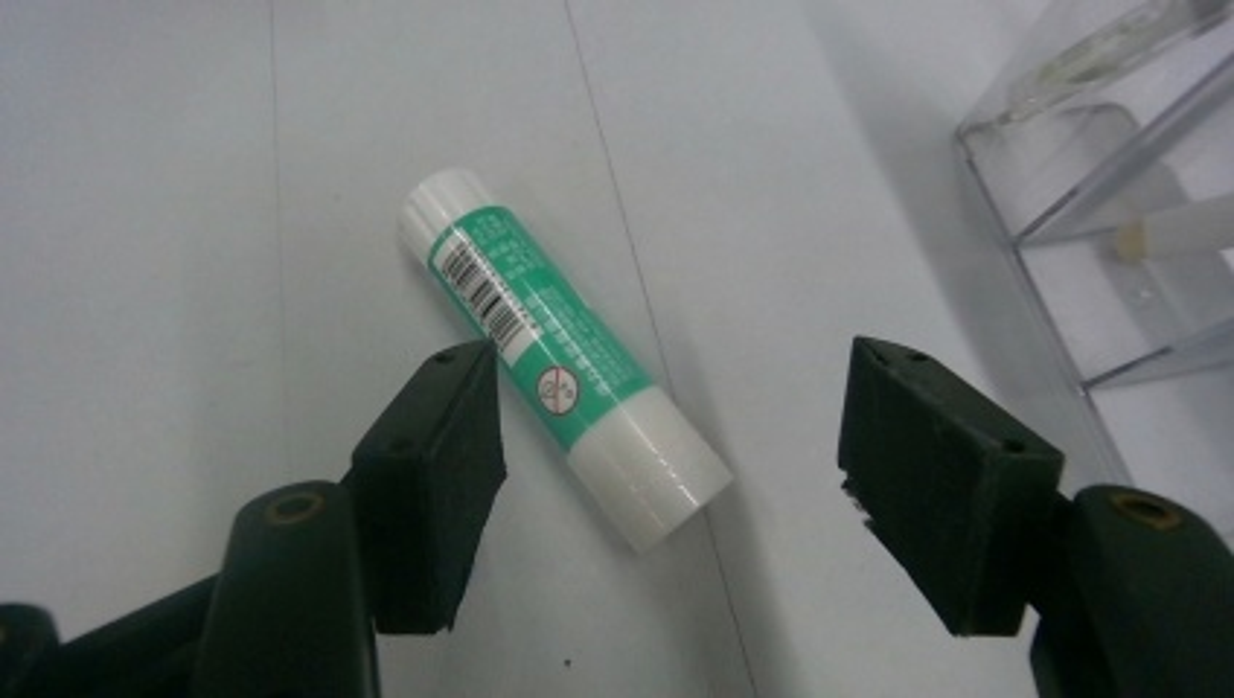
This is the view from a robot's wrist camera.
Input: How far does the camera sit from the glue stick at 653,472? Tell me briefly.
Output: Seen from the camera, the glue stick at 653,472 lies at a depth of 0.124 metres.
Input: What's the minimum gripper opening that fits around the glue stick at 653,472? Tell me briefly.
Output: In reality, the glue stick at 653,472 is 0.022 metres wide.
